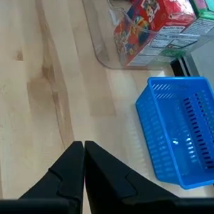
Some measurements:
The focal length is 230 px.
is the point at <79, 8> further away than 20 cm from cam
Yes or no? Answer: yes
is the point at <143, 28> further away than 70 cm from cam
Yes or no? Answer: no
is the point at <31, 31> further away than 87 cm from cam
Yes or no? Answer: no
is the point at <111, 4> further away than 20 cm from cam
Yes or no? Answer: yes
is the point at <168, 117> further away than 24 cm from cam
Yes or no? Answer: yes
